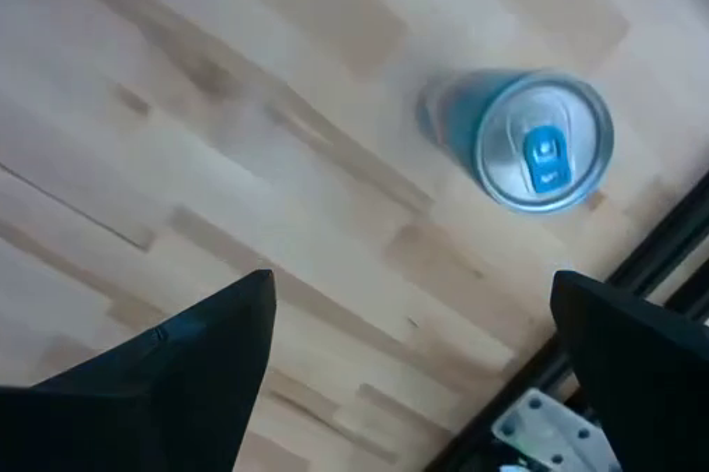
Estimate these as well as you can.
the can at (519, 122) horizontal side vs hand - Right
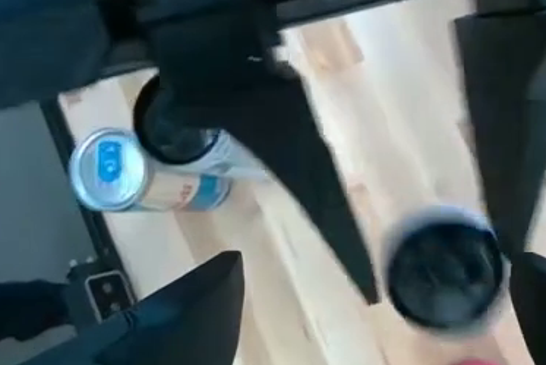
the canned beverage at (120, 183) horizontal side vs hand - Left
